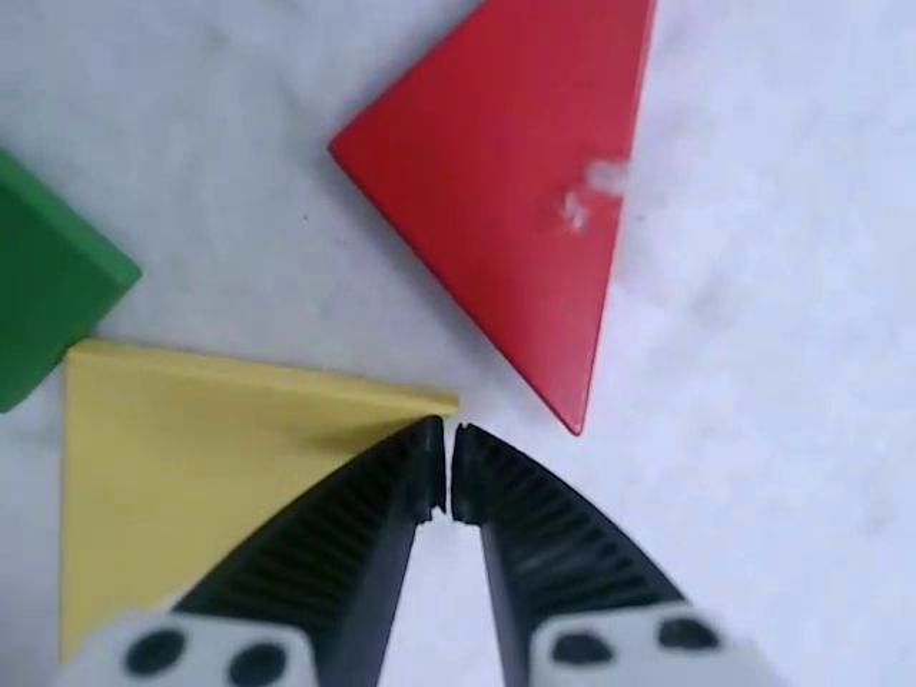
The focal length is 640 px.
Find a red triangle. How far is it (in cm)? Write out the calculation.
Pixel: (491, 156)
Opposite edges: (349, 173), (619, 217)
Size in pixels = sqrt((619 - 349)^2 + (217 - 173)^2) = 274 px
Real size ≈ 4.3 cm
Distance = focal length * real size / size in pixels = 640 * 4.3 / 274 = 10.0 cm
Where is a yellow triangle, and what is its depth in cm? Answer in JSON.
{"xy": [189, 447], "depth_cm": 11.6}
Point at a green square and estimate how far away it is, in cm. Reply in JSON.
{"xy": [65, 275], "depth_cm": 10.3}
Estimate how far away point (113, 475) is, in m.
0.117
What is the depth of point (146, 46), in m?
0.101
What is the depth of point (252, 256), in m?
0.111
